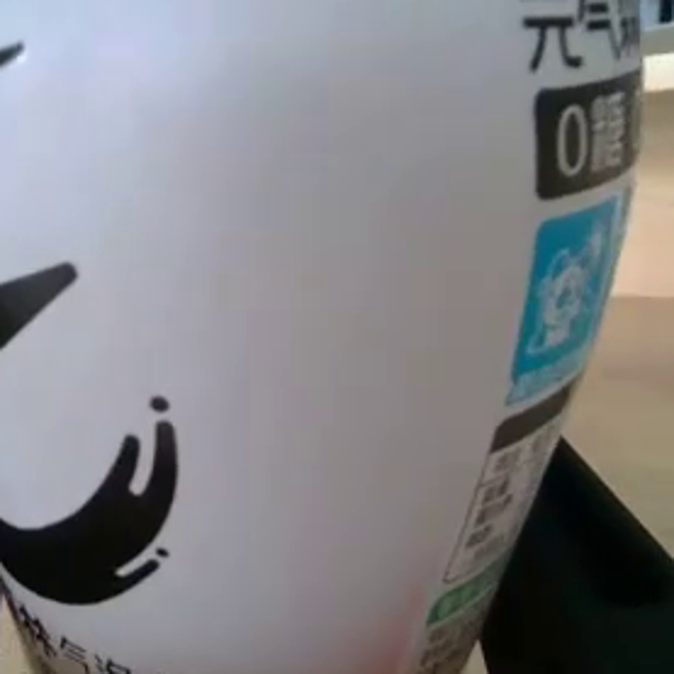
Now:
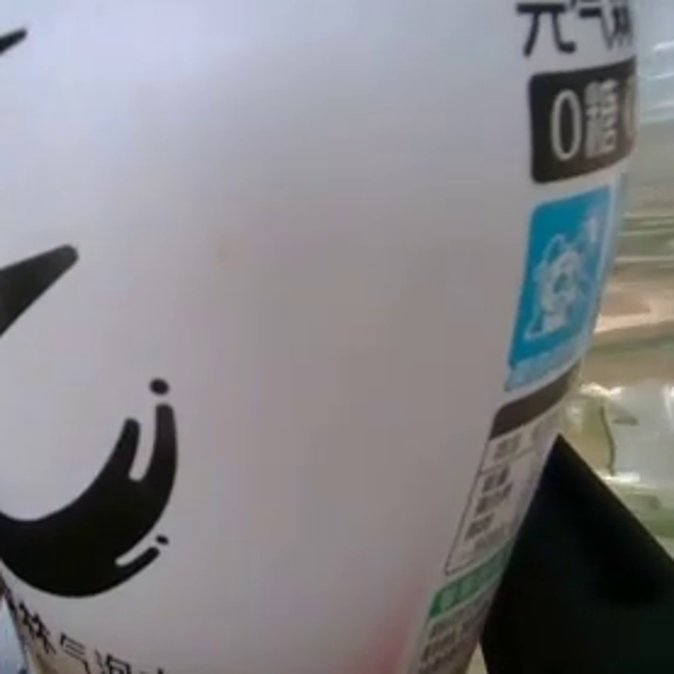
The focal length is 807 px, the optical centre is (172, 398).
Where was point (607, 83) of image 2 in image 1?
on the gripper
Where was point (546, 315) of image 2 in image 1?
on the gripper
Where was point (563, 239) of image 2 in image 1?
on the gripper
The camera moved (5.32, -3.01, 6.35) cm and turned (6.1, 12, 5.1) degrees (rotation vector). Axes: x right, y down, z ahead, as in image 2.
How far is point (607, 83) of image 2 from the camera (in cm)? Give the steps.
Match in image 1: it moves with the camera, so can't triangulate
Depth by eye: about 6.1 cm
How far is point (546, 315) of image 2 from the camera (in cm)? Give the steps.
Match in image 1: it moves with the camera, so can't triangulate
Depth by eye: about 6.5 cm
